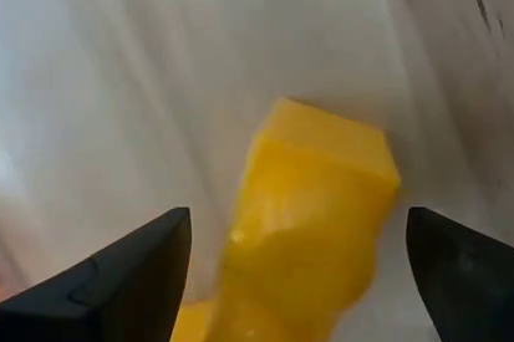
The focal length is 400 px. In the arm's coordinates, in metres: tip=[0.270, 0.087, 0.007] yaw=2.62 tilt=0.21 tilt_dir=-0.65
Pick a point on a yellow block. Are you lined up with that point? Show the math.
Yellow block: at (308, 229)
Spot straight below the gripper: (303, 227)
Offset right in the image ≈ 0.003 m
Offset up in the image ≈ 0.011 m
Image right, in the arm's axes = (cos(yaw), sin(yaw)) = (cos(2.62), sin(2.62)) = (-0.867, 0.498)
Image up, in the arm's axes = (-sin(yaw), cos(yaw)) = (-0.498, -0.867)
Move = offset right × image right + offset up × image up = 0.003 × (-0.867, 0.498) + 0.011 × (-0.498, -0.867) = (-0.008, -0.008) m
Target = tip + move = (0.270, 0.087) + (-0.008, -0.008) = (0.262, 0.079) m
Distance to move = √((-0.008)² + (-0.008)²) = 0.011 m
Lined up (within 0.02 m)? 0.011 < 0.02, so yes
